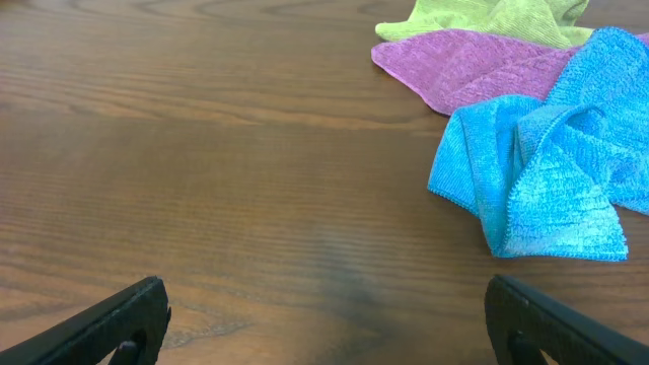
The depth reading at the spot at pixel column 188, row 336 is 20 cm.
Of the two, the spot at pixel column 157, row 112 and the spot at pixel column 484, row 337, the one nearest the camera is the spot at pixel column 484, row 337.
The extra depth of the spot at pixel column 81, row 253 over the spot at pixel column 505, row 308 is 15 cm.
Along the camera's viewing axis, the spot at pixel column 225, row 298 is 21 cm out.
